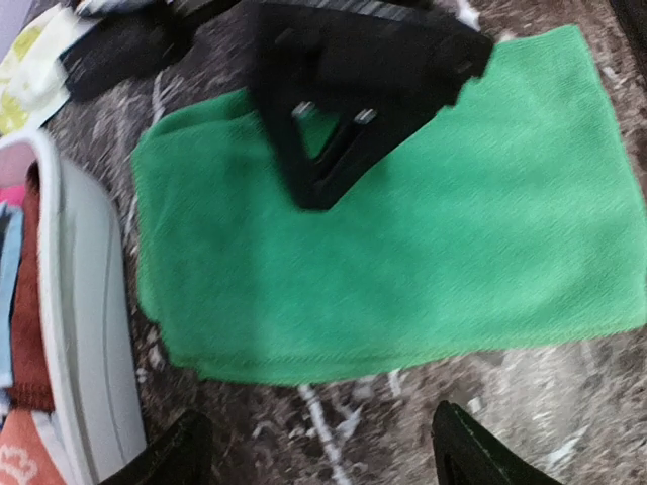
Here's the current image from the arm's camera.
Checking: how far is the point at (450, 234) from my camera right now? Roughly is fine. Reply in plain English.
Its depth is about 0.15 m.
camera distance: the point at (106, 111) less than the point at (314, 322)?
nope
how far away is the point at (474, 192) from the camera in this shot
Roughly is fine. Reply in plain English.
Estimated at 0.15 m.
